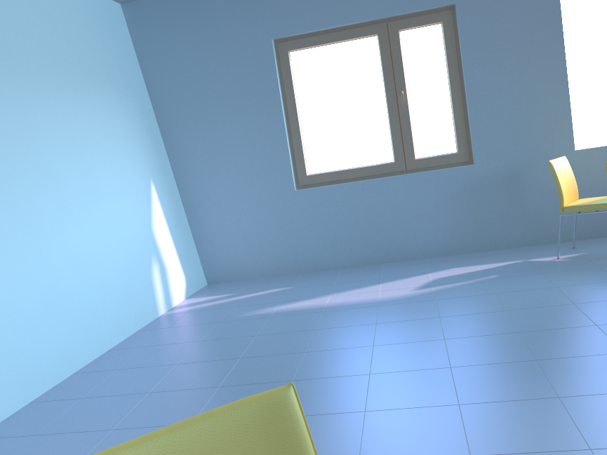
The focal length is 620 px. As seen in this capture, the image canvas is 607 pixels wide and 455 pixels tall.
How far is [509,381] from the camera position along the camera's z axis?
2.49m

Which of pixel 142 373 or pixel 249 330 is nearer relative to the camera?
pixel 142 373

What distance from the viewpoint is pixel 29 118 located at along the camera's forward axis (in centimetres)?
348

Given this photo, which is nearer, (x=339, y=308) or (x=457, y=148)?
(x=339, y=308)

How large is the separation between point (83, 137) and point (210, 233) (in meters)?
1.66

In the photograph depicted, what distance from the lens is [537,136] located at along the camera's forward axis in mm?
4922

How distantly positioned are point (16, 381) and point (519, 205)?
12.6 feet

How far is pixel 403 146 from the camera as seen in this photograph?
516cm

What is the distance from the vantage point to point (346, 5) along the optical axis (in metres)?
5.00

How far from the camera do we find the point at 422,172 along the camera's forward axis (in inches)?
201

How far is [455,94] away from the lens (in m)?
5.02

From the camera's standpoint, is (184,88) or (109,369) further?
(184,88)

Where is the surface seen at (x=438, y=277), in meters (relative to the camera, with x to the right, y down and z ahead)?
(0.96, 0.35, 4.45)

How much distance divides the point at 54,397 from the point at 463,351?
2022 mm

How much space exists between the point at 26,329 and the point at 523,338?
244 cm

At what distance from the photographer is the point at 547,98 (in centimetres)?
487

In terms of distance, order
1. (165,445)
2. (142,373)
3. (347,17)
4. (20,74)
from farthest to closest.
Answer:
1. (347,17)
2. (20,74)
3. (142,373)
4. (165,445)

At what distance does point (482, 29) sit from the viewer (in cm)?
487

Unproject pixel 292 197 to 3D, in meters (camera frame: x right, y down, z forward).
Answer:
(-0.10, -0.26, 5.28)

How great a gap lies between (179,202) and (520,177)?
9.28 feet

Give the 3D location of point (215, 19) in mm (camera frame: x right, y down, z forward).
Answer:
(-736, -1728, 5169)

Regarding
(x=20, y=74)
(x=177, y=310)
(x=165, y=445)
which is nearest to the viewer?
(x=165, y=445)

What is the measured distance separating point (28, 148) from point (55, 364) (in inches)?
46.7
